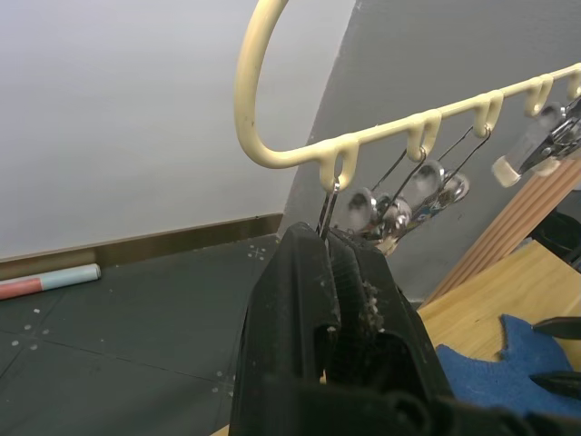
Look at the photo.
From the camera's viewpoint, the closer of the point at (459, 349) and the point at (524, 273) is the point at (459, 349).
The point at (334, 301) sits 65 mm from the camera.
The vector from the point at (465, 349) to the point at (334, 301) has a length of 378 mm.
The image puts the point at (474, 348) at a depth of 377 mm.
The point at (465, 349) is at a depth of 375 mm.
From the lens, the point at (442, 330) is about 391 mm away.
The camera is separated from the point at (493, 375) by 350 mm.
